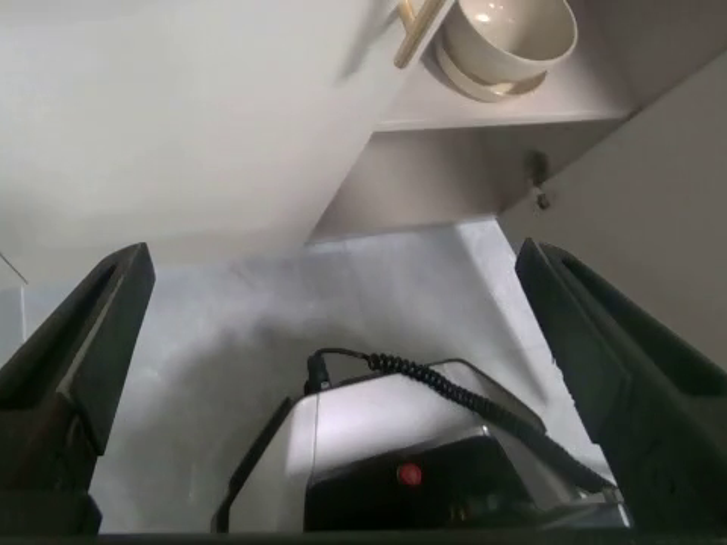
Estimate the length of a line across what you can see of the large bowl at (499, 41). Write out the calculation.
Physical size: about 13.8 cm
Edge pixels: (447, 41), (576, 41)
Size in pixels = 576 - 447 = 129 px
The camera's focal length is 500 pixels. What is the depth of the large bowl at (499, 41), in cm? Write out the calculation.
Depth = focal length * physical size / size in pixels = 500 * 13.8 / 129 = 53.5 cm
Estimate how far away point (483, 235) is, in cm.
100.6
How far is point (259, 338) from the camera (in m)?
0.828
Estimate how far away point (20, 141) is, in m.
0.354
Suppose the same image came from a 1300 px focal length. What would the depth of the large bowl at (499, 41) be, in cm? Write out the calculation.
Depth = focal length * physical size / size in pixels = 1300 * 13.8 / 129 = 139.1 cm
